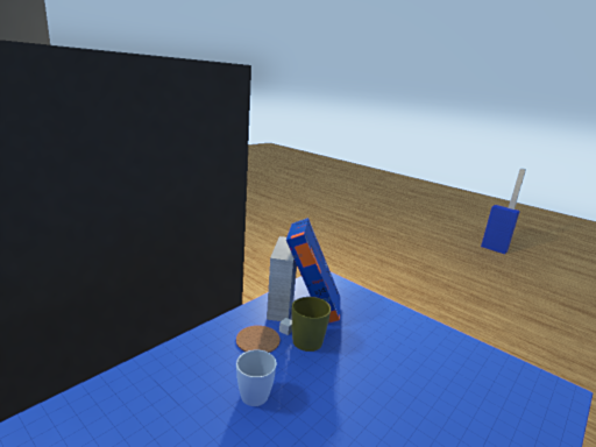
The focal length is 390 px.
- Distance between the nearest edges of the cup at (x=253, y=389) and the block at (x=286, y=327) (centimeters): 16
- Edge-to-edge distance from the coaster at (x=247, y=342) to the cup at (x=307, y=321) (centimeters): 3
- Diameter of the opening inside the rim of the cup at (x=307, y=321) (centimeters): 8
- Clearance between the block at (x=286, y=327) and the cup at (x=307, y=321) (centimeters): 1
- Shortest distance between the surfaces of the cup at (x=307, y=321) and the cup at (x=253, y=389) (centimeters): 12
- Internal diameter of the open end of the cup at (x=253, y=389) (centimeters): 7
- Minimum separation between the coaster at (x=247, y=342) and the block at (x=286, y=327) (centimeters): 1
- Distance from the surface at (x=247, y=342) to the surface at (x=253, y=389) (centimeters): 18
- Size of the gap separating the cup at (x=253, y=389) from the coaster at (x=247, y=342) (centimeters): 8
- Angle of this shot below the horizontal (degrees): 21
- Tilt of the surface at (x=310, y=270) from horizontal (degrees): 90
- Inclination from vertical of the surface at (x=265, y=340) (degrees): 90
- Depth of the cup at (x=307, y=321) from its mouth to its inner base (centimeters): 9
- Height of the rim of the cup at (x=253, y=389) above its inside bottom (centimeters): 7
